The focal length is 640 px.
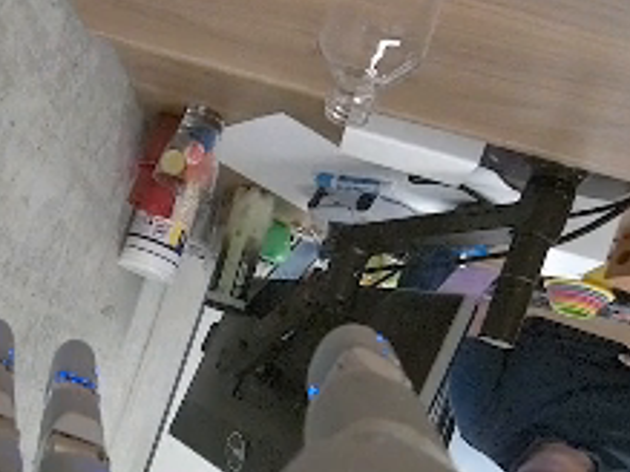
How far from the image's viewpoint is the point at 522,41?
561mm

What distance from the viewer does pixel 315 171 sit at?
1.053 meters

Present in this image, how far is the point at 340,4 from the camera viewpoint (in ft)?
1.431

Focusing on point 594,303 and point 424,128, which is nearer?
point 424,128

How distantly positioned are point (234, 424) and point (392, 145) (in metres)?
0.587

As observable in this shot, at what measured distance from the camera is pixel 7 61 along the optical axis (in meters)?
0.572

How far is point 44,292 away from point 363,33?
575 mm

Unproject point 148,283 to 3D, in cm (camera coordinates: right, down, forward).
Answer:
(-37.3, 9.5, 141.1)

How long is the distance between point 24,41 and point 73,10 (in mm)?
105

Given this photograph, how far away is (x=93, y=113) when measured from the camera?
2.700ft

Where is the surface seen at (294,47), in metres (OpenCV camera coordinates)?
(-0.027, -0.159, 0.644)

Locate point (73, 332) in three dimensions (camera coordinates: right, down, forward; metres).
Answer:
(-0.391, 0.142, 0.985)

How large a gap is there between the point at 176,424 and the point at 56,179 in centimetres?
68.9

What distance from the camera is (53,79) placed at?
67.9 cm

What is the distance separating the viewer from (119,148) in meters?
0.969

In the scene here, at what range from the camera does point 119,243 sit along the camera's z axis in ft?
3.633

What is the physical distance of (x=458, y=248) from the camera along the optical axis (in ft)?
2.820

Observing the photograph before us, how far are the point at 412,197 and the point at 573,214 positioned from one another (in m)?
0.230

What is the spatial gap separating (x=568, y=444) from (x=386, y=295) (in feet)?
2.377
